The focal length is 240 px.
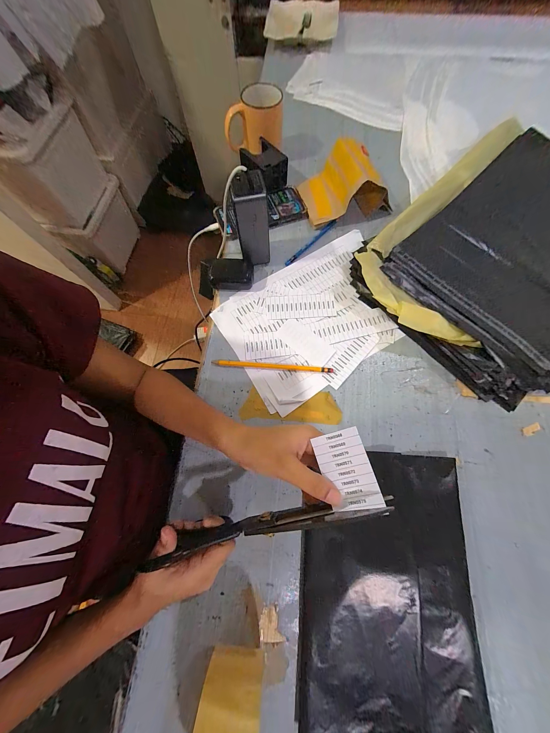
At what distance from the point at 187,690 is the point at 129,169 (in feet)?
6.259

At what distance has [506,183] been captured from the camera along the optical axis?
46.8 cm

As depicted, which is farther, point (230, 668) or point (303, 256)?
point (303, 256)

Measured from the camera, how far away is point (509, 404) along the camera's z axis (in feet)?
1.129

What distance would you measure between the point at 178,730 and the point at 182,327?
1.196 m

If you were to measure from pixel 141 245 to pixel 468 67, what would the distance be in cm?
156.0

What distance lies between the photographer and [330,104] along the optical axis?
1.948 feet

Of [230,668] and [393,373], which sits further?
[393,373]

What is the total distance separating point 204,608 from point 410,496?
0.933 ft

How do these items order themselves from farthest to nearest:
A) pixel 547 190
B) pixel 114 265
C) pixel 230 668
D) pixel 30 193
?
pixel 114 265 → pixel 30 193 → pixel 547 190 → pixel 230 668

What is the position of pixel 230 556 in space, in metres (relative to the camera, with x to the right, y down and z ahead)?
(-0.055, 0.238, 0.294)

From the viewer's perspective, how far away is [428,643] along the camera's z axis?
0.254m

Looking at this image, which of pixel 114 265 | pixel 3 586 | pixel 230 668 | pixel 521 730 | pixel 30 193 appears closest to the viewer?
pixel 3 586

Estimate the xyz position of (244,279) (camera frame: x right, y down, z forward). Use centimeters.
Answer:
(-5.1, -14.7, 40.1)

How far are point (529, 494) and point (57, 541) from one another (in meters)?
0.516

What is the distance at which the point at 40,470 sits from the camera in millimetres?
168

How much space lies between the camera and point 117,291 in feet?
4.118

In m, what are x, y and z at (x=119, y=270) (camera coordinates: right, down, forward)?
(-0.857, -0.527, 1.298)

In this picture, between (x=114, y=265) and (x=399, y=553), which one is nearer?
(x=399, y=553)

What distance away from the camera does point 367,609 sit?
0.859 ft

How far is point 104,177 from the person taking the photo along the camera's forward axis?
3.927 feet

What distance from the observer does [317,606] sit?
26.7 cm

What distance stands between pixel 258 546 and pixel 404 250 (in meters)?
0.494
